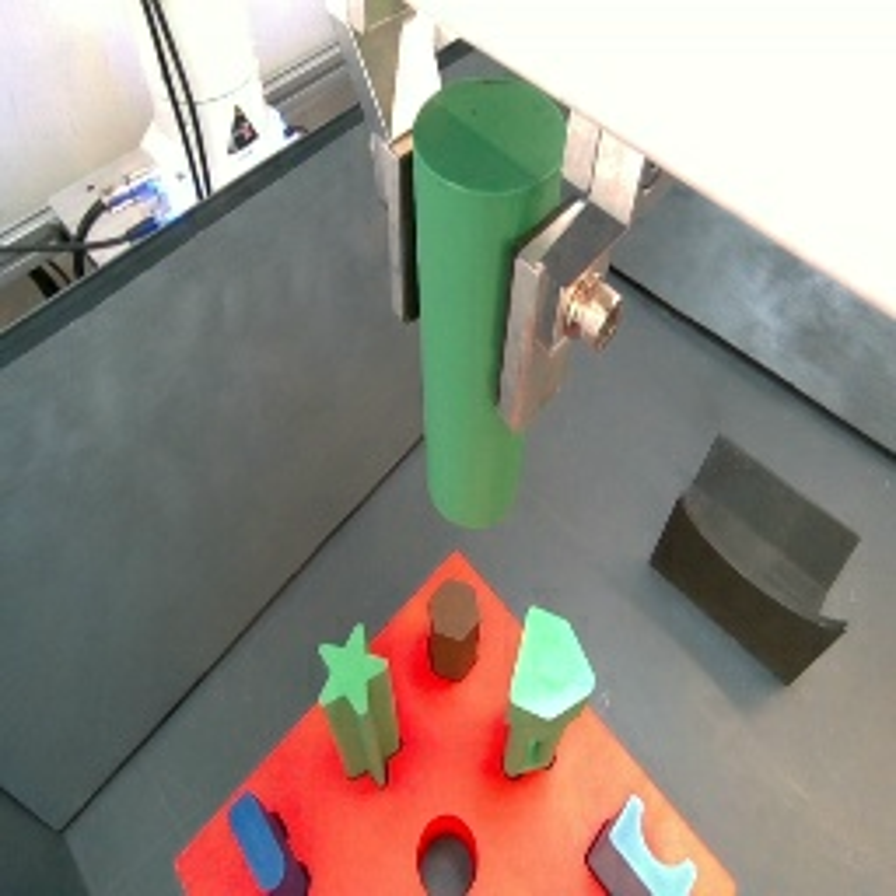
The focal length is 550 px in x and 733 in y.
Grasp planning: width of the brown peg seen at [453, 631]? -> ~2.7 cm
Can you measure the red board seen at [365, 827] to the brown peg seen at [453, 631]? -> ~10.2 cm
